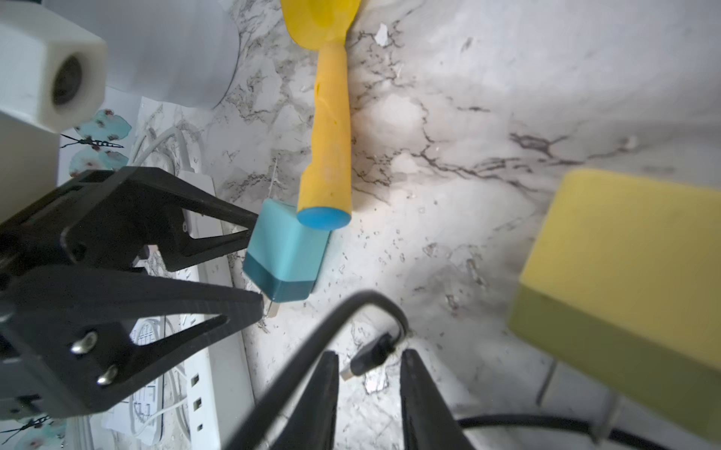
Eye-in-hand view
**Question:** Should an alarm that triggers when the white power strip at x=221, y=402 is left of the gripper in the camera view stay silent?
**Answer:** no

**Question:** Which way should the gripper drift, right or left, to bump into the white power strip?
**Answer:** left

